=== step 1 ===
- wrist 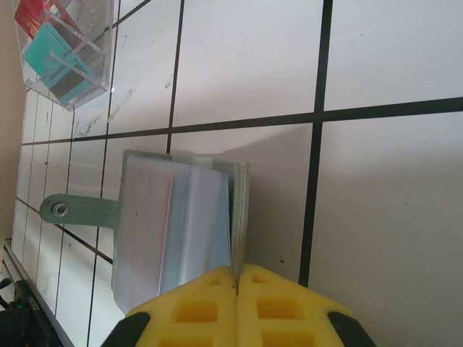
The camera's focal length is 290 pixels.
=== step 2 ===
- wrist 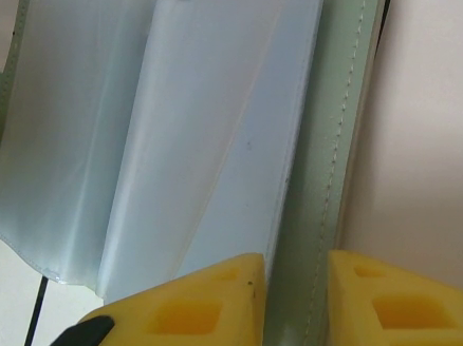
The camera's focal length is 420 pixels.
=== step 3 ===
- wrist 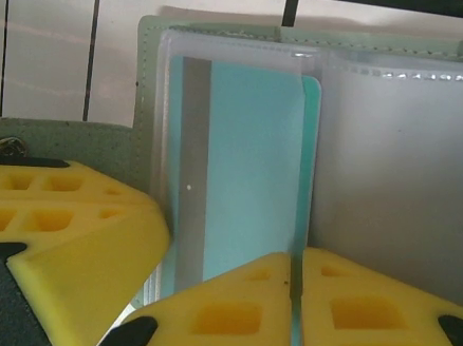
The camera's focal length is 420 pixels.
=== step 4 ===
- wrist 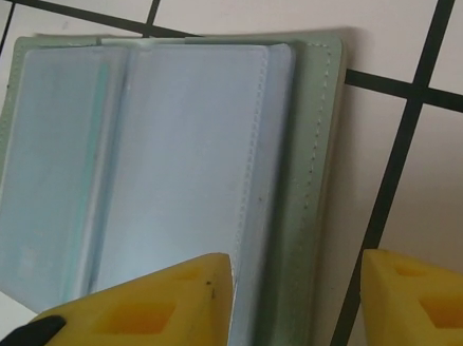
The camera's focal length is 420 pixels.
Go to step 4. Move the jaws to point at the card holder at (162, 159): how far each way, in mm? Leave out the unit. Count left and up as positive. [+40, +5]
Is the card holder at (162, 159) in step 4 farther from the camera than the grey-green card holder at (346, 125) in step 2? Yes
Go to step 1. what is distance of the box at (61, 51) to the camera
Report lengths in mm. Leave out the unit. 231
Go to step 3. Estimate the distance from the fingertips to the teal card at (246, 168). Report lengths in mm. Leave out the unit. 27
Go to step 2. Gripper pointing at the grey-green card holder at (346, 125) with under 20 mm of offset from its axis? No
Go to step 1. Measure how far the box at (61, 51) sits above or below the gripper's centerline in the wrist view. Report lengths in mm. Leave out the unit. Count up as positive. +61
